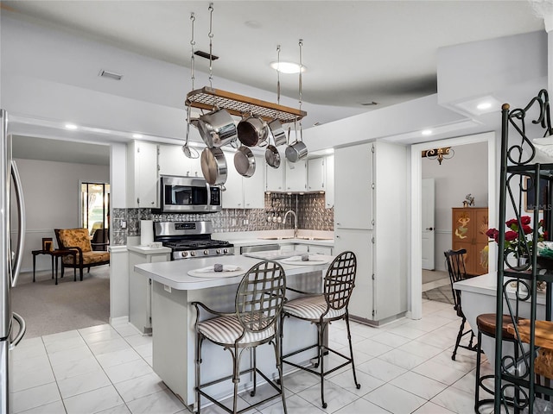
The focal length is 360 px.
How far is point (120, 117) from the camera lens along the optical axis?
12.2ft

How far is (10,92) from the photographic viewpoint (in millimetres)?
3082

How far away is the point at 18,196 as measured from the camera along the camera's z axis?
205 centimetres

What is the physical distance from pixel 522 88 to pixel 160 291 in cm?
300

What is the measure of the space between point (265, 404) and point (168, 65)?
334 centimetres

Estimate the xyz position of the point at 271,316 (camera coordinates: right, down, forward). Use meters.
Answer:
(-0.03, 0.71, 2.31)

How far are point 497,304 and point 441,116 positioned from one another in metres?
2.29

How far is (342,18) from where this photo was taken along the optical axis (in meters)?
2.60

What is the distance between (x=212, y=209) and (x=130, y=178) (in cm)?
111

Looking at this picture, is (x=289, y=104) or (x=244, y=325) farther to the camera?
(x=289, y=104)

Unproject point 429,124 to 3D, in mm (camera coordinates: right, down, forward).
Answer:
(1518, -821, 3551)

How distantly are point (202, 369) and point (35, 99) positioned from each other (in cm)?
276

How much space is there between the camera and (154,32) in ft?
9.62

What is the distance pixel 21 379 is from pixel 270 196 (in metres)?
3.93

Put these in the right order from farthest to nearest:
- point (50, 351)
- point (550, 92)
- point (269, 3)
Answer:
point (50, 351) → point (269, 3) → point (550, 92)

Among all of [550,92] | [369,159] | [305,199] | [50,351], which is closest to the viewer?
[550,92]

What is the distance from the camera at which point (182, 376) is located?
7.97ft

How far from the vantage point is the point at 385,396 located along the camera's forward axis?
2.61 meters

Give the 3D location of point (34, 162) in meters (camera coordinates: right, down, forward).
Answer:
(-5.31, -0.98, 7.85)

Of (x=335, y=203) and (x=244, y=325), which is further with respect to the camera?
(x=335, y=203)

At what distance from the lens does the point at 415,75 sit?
3.73 m

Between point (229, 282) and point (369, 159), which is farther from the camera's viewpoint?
point (369, 159)

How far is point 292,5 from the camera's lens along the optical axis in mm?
2445
